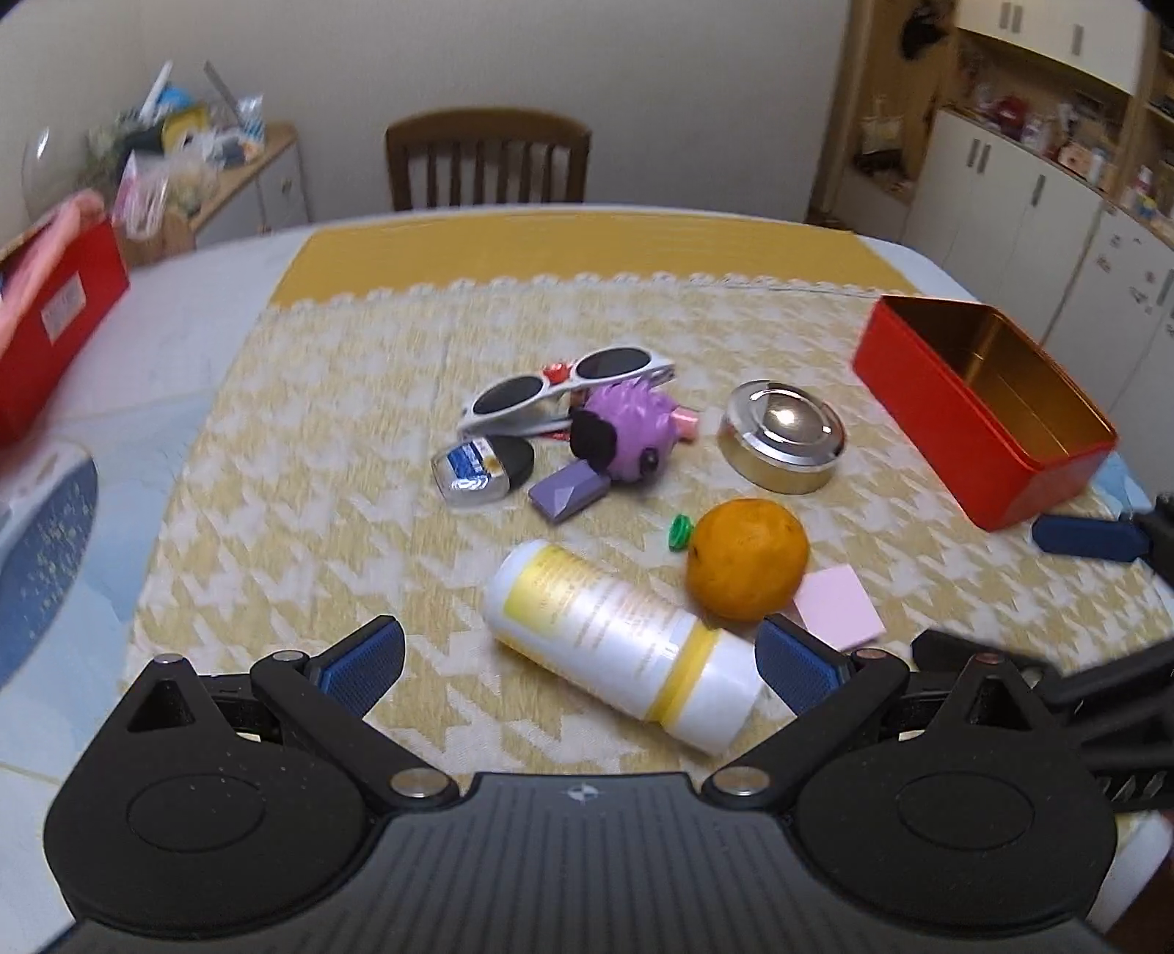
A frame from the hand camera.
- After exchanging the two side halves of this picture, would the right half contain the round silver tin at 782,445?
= no
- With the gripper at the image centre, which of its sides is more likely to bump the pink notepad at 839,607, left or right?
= right
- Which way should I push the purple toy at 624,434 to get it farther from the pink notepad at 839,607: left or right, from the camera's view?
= left
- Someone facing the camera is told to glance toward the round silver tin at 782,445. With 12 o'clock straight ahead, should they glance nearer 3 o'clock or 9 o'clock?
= 9 o'clock
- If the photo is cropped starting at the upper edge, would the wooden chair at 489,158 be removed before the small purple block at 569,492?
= yes
